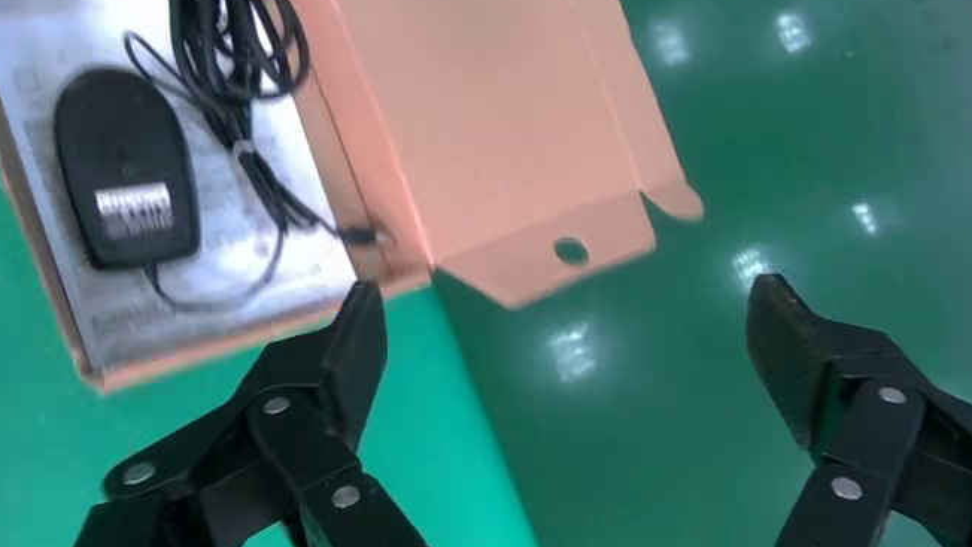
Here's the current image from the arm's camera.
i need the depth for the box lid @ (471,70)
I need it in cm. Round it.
around 42 centimeters
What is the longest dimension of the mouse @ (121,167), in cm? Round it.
around 11 centimeters
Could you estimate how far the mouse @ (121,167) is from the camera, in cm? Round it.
around 33 centimeters
